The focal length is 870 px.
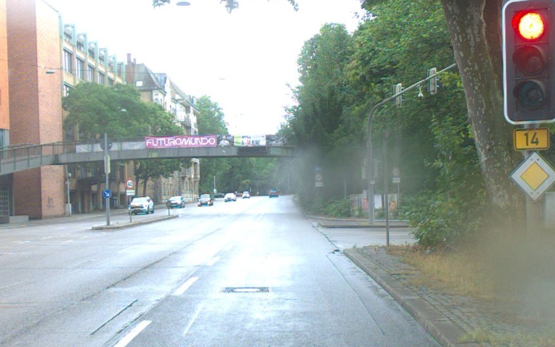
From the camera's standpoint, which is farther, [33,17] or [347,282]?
[33,17]

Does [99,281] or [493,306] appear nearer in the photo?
[493,306]

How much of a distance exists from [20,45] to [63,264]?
61.2 meters

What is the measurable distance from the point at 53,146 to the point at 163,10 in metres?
55.9

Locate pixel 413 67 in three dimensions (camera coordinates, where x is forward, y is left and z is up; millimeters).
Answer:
(54498, -8499, 6288)

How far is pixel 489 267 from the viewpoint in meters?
16.2

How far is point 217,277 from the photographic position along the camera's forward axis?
1658 centimetres

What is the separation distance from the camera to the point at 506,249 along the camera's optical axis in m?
20.6

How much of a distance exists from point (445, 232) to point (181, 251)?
329 inches

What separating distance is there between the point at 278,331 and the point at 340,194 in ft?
173

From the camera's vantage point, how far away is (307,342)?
922cm

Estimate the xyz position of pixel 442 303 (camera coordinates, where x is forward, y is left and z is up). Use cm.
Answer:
(1117, -212, -159)

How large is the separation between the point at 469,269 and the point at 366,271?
242 cm

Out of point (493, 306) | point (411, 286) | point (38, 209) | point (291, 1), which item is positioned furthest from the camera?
point (38, 209)

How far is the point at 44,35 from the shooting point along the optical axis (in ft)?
263

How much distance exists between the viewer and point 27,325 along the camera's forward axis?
1055 cm

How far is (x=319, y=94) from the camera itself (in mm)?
64552

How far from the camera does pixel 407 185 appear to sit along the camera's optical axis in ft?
191

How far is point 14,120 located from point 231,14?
56.5m

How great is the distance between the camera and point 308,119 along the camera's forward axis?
64.9m

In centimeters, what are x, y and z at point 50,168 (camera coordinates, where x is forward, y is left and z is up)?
(8014, 2078, 48)

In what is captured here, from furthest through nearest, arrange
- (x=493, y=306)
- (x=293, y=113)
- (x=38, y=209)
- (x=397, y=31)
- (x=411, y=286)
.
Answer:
(x=38, y=209) > (x=293, y=113) > (x=397, y=31) > (x=411, y=286) > (x=493, y=306)

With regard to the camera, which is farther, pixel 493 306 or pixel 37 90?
pixel 37 90
